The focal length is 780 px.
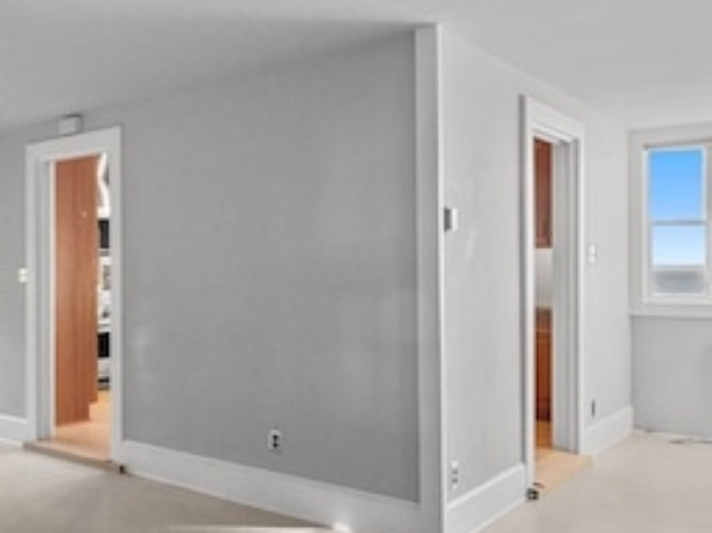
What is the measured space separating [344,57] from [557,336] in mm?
2757

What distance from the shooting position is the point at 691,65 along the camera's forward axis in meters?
5.03

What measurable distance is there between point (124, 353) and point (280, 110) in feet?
6.33

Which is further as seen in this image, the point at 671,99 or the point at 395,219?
the point at 671,99

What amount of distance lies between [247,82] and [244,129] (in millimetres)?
271

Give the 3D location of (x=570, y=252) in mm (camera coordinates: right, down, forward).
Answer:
(1401, -68, 5947)

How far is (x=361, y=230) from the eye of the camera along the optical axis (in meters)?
4.23

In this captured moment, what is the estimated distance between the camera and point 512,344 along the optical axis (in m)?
4.81

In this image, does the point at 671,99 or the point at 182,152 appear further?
the point at 671,99

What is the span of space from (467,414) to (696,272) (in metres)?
3.49

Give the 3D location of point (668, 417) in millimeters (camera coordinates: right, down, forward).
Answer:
(2391, 1242, 6924)

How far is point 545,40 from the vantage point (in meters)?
4.39

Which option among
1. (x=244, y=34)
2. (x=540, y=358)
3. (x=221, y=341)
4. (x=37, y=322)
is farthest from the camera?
(x=540, y=358)

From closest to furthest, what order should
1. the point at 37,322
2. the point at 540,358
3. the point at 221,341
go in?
the point at 221,341 < the point at 37,322 < the point at 540,358

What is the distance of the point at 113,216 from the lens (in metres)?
5.18

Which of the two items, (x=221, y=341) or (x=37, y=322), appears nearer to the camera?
(x=221, y=341)

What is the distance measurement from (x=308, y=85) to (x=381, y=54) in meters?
0.45

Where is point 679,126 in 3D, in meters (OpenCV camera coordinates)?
(2.38, -1.04, 6.92)

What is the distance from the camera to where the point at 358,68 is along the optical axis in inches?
168

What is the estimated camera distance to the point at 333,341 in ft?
14.0

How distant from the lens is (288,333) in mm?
4431

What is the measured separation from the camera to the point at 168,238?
16.2 ft

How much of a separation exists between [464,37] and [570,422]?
2.96 m
